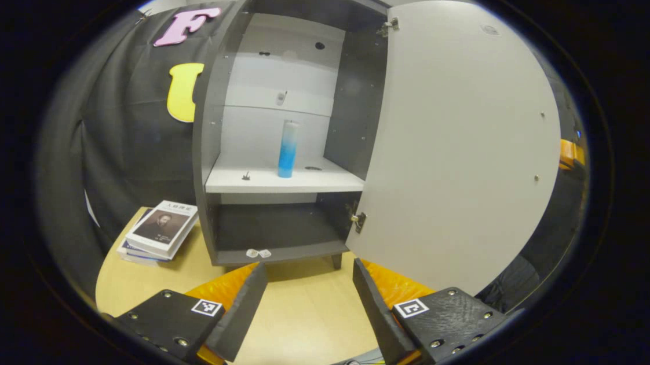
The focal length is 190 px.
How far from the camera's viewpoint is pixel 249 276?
111mm

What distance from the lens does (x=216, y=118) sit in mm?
363

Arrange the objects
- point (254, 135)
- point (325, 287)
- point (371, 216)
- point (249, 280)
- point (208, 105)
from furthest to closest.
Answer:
point (254, 135) → point (325, 287) → point (371, 216) → point (208, 105) → point (249, 280)

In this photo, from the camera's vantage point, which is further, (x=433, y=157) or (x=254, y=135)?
(x=254, y=135)

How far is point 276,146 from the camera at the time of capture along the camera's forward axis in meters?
0.60

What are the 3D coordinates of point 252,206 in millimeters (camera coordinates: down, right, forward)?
(98, -257, 621)

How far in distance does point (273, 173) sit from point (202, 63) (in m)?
0.68

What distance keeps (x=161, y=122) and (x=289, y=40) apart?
0.63 m

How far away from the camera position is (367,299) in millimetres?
96

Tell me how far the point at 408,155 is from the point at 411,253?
0.714 ft

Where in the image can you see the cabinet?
(212, 141)

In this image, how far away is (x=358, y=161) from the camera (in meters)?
0.50

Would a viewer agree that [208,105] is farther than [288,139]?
No

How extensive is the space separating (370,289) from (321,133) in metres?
0.63

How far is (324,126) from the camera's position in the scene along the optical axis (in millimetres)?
650

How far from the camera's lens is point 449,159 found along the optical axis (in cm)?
25.2

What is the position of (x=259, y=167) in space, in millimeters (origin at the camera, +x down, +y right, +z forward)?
(-43, -168, 451)

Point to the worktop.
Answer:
(299, 319)

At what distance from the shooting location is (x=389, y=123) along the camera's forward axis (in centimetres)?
37.4
